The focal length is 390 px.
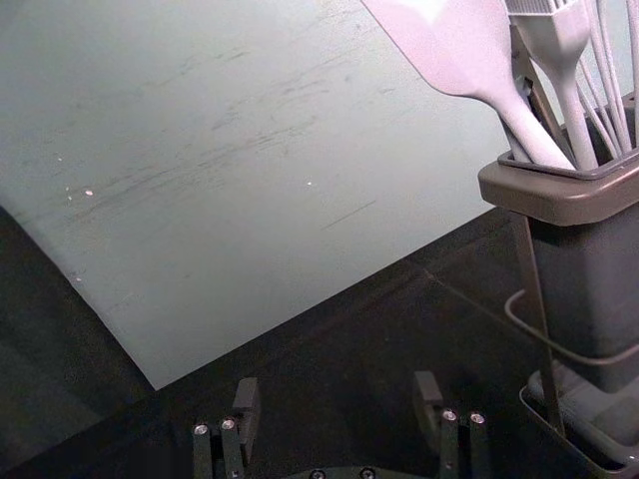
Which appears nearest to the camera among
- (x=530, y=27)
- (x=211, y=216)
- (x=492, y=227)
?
(x=530, y=27)

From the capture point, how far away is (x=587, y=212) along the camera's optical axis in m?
0.18

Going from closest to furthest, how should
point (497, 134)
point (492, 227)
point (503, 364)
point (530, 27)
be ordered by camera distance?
point (530, 27) < point (503, 364) < point (492, 227) < point (497, 134)

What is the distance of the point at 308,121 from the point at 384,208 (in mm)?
223

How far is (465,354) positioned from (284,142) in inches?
17.53

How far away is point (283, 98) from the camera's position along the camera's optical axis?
2.126ft

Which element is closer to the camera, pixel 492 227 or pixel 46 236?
pixel 492 227

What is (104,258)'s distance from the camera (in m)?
0.62

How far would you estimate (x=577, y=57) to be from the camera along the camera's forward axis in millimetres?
168

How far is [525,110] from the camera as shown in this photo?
191 millimetres

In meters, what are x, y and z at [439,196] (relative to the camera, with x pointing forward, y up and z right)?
(0.797, 0.076, 0.240)

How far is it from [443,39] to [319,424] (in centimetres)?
32.6

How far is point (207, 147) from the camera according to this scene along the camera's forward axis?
63.0 centimetres

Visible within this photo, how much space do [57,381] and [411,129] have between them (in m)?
0.71

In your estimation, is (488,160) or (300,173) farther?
(488,160)

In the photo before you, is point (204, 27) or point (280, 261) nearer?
point (204, 27)

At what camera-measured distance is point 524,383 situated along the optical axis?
0.34m

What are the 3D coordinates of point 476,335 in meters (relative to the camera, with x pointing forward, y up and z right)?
(0.394, -0.103, 0.156)

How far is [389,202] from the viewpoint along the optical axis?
0.76 m

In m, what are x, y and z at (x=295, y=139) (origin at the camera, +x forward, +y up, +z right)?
(0.672, 0.161, -0.045)

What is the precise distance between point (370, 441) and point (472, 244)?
28.5cm

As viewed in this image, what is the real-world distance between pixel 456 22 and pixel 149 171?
1.794 ft

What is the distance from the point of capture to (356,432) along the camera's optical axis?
1.121 feet
